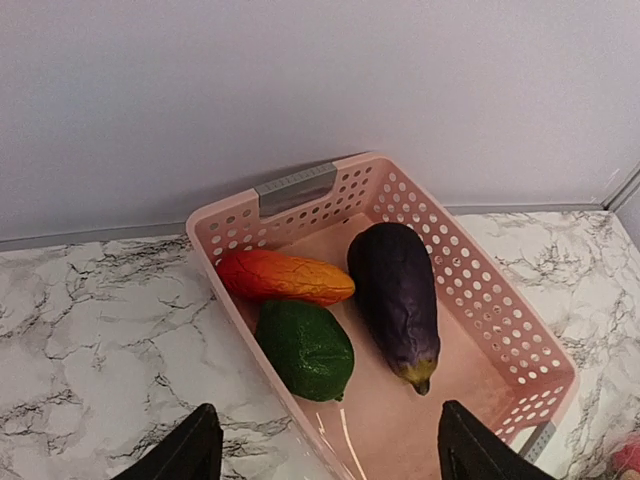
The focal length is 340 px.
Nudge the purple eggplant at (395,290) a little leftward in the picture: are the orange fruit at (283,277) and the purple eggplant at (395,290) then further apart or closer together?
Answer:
closer together
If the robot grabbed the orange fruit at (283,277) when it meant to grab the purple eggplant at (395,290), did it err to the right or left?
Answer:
left
